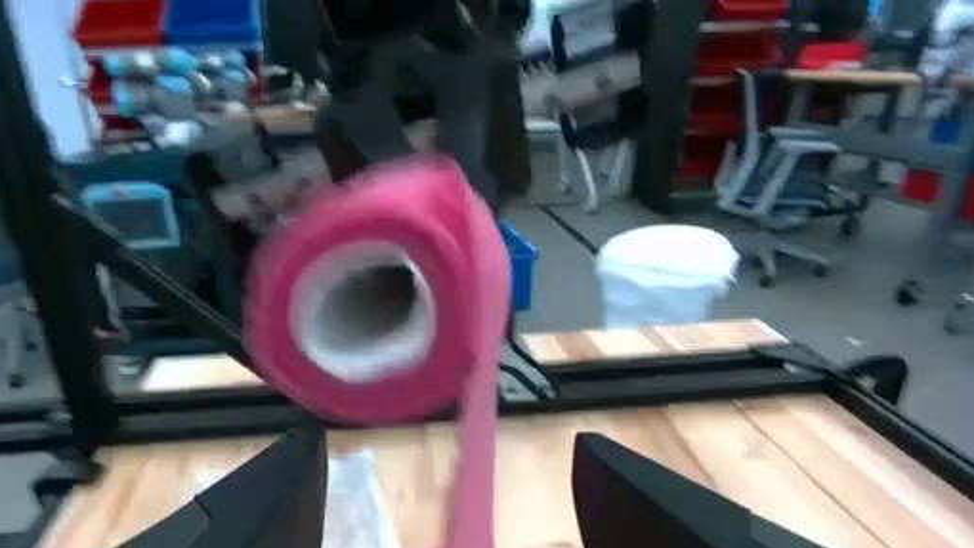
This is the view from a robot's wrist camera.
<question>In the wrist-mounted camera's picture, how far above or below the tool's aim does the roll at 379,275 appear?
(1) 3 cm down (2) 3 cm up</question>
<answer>(2)</answer>
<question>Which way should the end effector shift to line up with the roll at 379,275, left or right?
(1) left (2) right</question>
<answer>(1)</answer>
